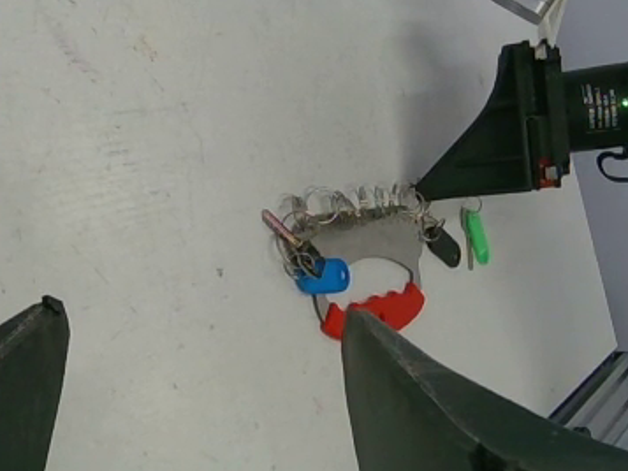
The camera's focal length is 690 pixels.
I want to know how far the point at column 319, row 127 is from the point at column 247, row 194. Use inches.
3.5
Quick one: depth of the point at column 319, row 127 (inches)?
18.5
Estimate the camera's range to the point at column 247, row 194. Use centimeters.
40.5
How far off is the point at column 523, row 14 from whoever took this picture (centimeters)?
49.7
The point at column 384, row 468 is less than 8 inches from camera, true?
Yep
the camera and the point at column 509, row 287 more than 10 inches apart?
Yep
